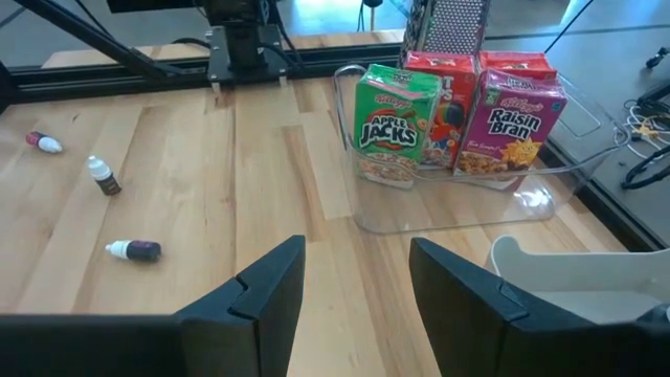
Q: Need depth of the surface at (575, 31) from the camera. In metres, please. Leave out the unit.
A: 2.92
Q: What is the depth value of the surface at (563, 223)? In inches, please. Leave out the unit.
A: 14
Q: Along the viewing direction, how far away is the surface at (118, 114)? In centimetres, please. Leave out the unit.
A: 49
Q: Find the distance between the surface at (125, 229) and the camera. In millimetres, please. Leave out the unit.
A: 348
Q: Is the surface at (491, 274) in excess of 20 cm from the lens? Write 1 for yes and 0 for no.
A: 0
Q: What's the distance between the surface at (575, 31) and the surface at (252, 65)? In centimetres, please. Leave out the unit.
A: 347
